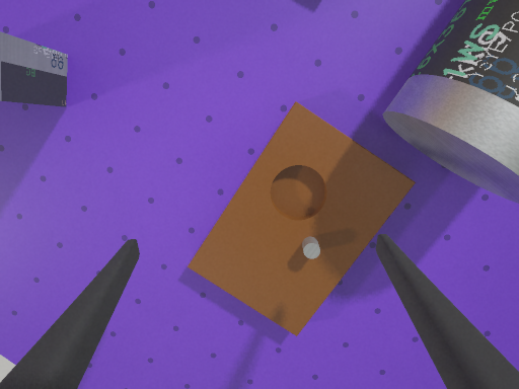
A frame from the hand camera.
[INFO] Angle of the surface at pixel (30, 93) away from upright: 0 degrees
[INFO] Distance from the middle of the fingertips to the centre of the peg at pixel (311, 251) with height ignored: 2.6 cm
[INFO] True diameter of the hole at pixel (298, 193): 2.6 cm
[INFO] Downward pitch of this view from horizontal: 78 degrees
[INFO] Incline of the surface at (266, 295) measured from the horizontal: 0 degrees
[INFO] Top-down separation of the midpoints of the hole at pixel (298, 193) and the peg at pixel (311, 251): 2.5 cm
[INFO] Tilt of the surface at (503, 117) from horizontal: 19 degrees
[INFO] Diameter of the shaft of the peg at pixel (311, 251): 0.7 cm
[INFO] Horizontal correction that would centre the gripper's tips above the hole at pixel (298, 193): 1.8 cm
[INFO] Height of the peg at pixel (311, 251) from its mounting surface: 0.9 cm
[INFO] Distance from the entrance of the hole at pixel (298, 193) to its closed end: 0.7 cm
